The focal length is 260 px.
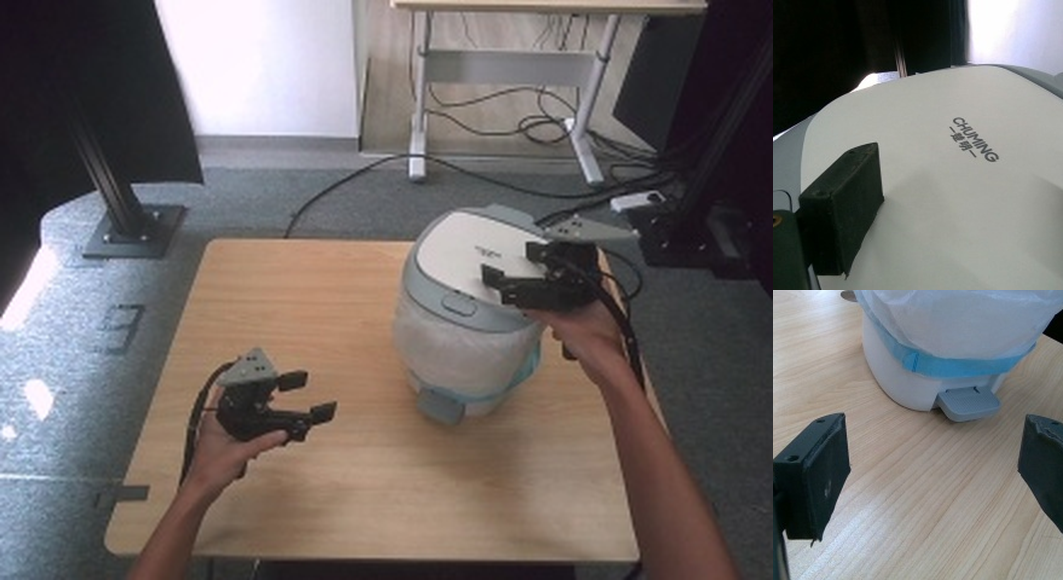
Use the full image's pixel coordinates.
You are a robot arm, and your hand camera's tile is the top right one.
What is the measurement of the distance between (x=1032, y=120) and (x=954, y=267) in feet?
0.33

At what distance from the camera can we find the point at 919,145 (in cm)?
12.7

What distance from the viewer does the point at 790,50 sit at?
125.1cm

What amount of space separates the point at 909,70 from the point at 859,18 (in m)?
0.40

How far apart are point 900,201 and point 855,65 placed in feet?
5.11

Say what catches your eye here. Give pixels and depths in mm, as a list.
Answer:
- lid [982, 200]: 92 mm

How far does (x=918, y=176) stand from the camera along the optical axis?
10.5cm

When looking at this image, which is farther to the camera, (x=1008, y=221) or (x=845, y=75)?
(x=845, y=75)

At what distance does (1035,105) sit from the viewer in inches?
6.02

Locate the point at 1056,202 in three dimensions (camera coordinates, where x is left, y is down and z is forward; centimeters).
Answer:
(-4.9, 2.0, 8.7)

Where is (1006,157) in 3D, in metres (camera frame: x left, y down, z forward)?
(-0.039, 0.006, 0.110)

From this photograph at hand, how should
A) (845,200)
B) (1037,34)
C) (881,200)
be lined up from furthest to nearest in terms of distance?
(1037,34) → (881,200) → (845,200)

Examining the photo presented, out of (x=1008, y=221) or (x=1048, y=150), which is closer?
(x=1008, y=221)

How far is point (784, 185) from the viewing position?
0.13 m

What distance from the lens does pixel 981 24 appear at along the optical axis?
164.7 centimetres

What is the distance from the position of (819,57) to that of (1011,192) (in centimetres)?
144.3

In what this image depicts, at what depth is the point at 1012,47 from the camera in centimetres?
160.0

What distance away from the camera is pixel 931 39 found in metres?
1.53
